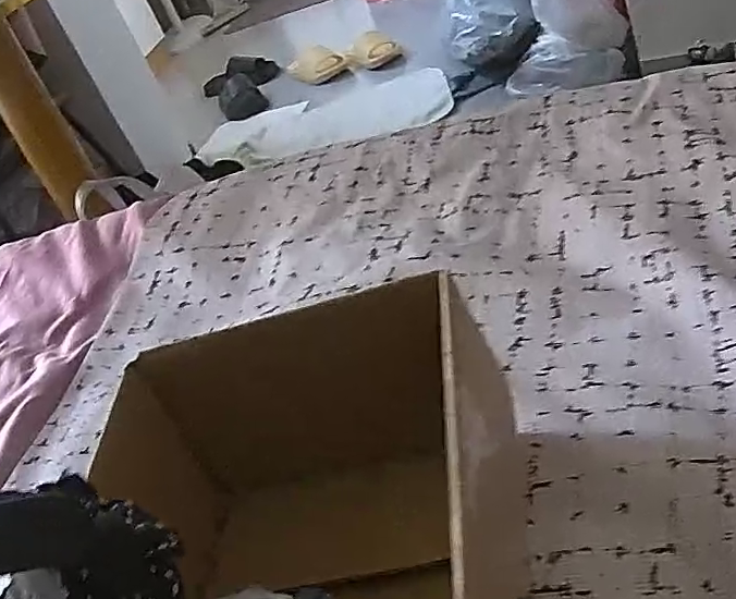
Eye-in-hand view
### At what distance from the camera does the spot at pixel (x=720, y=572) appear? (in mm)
approx. 273 mm

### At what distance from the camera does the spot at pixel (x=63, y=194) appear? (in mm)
approx. 1135 mm

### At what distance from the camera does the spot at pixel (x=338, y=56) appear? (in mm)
approx. 2152 mm

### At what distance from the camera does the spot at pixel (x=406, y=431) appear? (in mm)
approx. 371 mm

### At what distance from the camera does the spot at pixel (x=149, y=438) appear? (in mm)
approx. 357 mm

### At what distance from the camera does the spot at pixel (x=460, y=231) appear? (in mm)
approx. 538 mm

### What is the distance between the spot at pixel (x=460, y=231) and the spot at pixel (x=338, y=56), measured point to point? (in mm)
approx. 1734 mm

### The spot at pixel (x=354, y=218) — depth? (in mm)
approx. 598 mm

